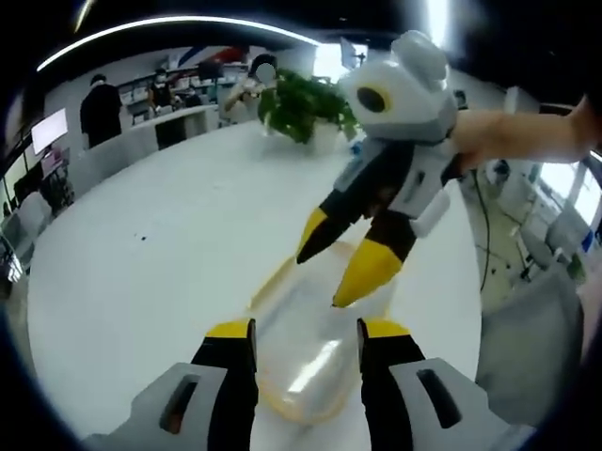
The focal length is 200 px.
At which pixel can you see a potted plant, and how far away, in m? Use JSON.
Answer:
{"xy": [301, 105], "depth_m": 0.513}

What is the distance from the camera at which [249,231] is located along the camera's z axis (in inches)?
13.24

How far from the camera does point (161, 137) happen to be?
2439 millimetres

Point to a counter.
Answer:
[139, 144]

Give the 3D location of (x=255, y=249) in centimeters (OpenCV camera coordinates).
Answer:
(-8.1, 3.7, 30.6)

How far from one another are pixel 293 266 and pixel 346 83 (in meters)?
0.241

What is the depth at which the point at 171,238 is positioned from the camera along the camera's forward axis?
0.306 metres

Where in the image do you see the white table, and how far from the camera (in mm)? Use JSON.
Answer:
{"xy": [160, 244], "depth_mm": 291}

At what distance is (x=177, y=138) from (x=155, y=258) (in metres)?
3.475

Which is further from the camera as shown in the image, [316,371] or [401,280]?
[401,280]

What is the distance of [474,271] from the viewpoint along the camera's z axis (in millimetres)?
287

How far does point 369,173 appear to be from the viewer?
150mm

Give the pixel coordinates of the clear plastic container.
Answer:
[303, 362]

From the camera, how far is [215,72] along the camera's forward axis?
9.157ft

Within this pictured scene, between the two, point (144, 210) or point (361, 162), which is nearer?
point (361, 162)

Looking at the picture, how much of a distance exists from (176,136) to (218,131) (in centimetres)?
267.0

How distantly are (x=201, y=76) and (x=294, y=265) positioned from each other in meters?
4.273

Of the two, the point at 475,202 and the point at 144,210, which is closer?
the point at 144,210

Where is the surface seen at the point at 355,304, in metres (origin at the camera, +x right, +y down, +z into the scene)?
(0.063, 0.103, 0.243)

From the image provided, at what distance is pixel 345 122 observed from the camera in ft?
2.055

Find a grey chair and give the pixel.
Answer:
[528, 343]

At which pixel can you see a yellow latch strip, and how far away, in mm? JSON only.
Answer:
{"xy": [273, 281], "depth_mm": 264}

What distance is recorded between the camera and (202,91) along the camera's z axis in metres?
3.228
